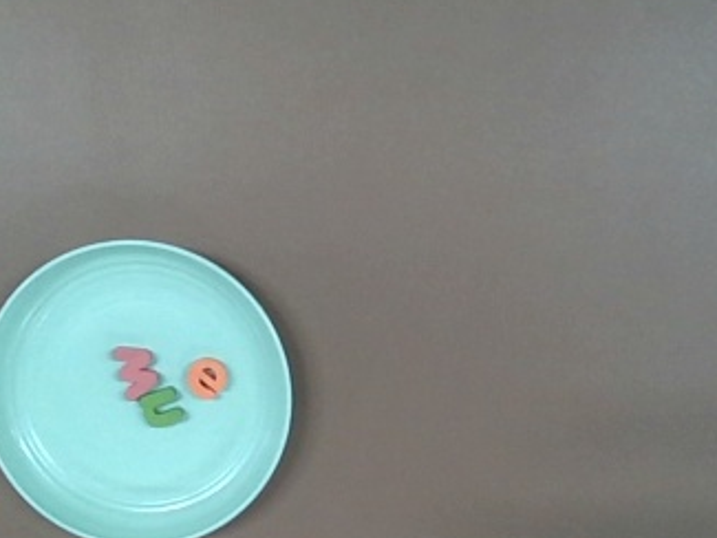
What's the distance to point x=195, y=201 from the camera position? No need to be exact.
about 54cm
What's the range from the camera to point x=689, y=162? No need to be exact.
about 55cm
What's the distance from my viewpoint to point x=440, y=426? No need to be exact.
about 55cm
